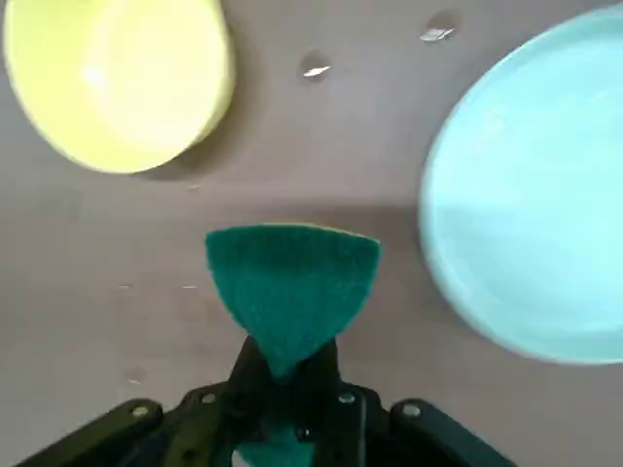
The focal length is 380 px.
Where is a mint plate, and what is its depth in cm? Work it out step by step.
Position in the image: (535, 194)
Edges: (521, 46), (521, 353)
Apparent span = 353 − 46 = 307 px
Physical span ≈ 17.2 cm
Depth = focal length × physical span ÷ apparent span = 380 × 17.2 ÷ 307 = 21.3 cm
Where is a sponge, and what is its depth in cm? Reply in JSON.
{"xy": [291, 282], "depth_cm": 13.2}
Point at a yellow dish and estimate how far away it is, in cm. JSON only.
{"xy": [118, 79], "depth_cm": 23.2}
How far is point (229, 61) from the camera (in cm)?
21.7
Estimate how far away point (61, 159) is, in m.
0.26
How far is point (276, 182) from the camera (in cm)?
23.8
